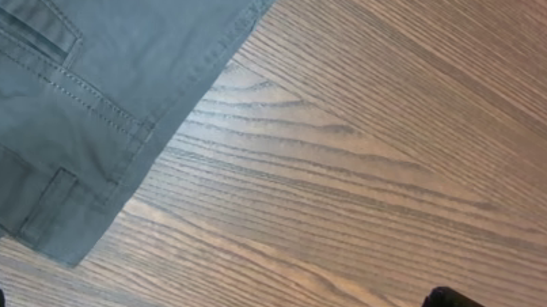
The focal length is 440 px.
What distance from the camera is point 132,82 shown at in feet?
0.777

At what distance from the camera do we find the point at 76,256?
246 mm

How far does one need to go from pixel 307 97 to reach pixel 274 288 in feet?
0.526

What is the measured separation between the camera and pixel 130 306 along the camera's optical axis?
322mm

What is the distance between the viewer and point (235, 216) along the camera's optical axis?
0.348 metres

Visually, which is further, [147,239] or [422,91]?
[422,91]

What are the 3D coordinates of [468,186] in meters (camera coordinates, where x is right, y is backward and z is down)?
(0.183, -0.444, 0.031)

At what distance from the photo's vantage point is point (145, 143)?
0.252m

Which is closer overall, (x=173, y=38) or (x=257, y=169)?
(x=173, y=38)

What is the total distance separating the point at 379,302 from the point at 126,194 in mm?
269

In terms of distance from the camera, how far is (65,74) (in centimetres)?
22.2

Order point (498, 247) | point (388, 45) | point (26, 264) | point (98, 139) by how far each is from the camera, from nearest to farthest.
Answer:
point (98, 139), point (26, 264), point (388, 45), point (498, 247)

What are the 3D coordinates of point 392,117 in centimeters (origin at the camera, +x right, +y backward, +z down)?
(10.2, -39.7, -3.1)

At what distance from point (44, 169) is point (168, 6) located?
0.371 ft

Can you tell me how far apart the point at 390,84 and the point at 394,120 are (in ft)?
0.101

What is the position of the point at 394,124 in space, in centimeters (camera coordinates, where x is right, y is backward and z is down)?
(10.3, -39.9, -2.6)

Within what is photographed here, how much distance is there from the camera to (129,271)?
1.044 ft

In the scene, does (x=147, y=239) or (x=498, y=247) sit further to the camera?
(x=498, y=247)

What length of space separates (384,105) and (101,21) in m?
0.252

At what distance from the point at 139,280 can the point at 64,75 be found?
17.0cm

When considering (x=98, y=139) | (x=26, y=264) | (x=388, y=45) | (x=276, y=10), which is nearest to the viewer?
(x=98, y=139)

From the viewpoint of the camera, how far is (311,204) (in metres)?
0.376

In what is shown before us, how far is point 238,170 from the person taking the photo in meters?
0.344
